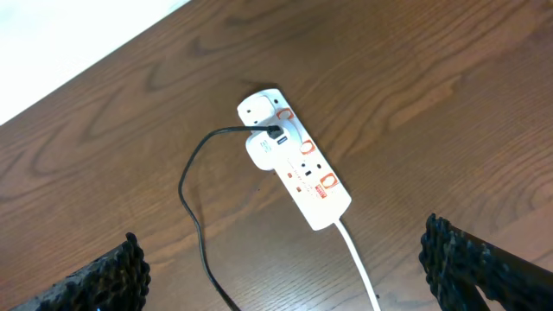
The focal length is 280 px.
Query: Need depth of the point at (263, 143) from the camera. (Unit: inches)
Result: approximately 14.0 in
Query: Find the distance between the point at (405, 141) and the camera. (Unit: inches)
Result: approximately 15.4 in
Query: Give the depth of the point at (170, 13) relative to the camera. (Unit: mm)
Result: approximately 466 mm
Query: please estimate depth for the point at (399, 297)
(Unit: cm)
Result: approximately 36.7 cm
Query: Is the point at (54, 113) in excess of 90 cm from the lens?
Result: nope
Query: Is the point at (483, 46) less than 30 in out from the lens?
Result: yep
